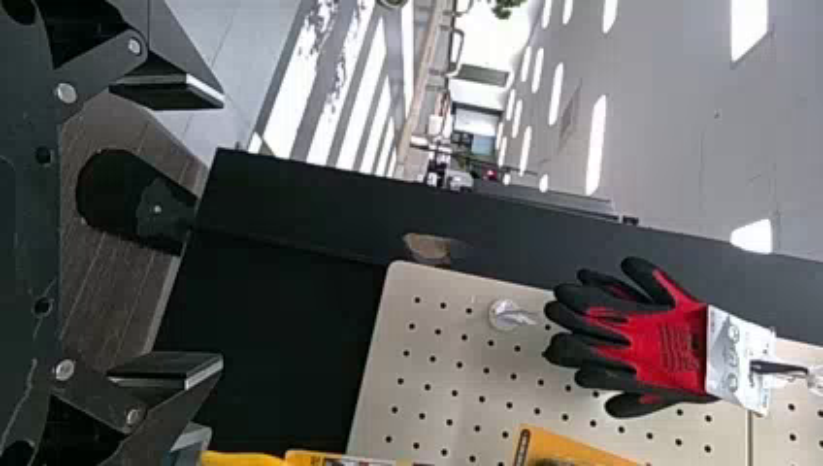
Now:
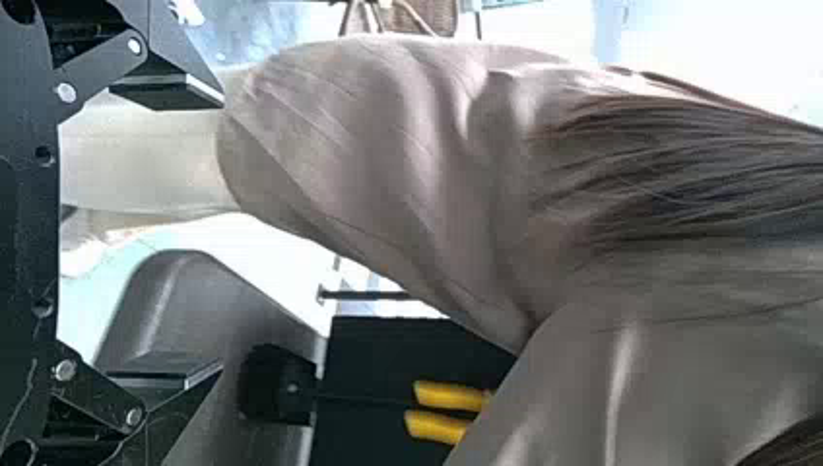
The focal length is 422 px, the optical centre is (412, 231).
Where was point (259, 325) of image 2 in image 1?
[114, 126]
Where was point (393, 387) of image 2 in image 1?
[274, 229]
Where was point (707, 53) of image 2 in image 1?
out of view
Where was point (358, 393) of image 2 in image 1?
[235, 229]
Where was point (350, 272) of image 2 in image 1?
[273, 138]
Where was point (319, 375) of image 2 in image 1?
[196, 207]
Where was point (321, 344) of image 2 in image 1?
[202, 175]
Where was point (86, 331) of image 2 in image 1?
out of view
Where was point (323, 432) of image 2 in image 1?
[192, 262]
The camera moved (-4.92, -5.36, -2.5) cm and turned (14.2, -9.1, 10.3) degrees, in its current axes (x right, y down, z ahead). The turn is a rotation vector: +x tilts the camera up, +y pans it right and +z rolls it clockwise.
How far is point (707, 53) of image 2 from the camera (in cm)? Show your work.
Match in image 1: out of view, so can't triangulate
Depth ≈ 249.7 cm
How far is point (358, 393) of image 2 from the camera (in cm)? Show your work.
Match in image 1: (235, 229)
Lens distortion: small
Corrected for the turn = (235, 229) rotated by (-14.2, 9.1, -10.3) degrees = (316, 358)
Parallax in x = 316 - 358 = -42 px
Pixels from centre = 316 - 412 = -96 px
Depth = (focal length * move right - pixels from centre * move ahead) / parallax = (422 * (-4.92) - (-96) * (-2.5)) / (-42) = (-2076.24 - 240) / (-42) = -2316.24 / (-42) = 55.1 cm
